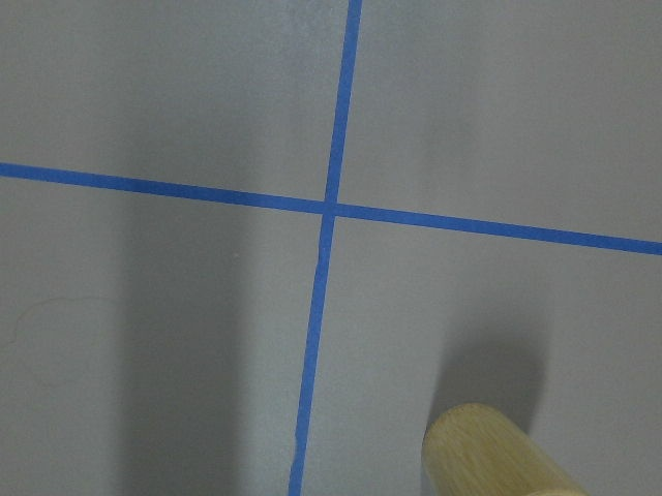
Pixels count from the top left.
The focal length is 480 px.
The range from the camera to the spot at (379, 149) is 14.4 inches.
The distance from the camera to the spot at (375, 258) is 14.6 inches.
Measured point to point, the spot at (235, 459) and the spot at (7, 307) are 8.2 inches apart.
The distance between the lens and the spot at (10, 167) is 14.1 inches.
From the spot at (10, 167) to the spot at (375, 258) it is 11.2 inches.
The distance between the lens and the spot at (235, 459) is 14.7 inches.
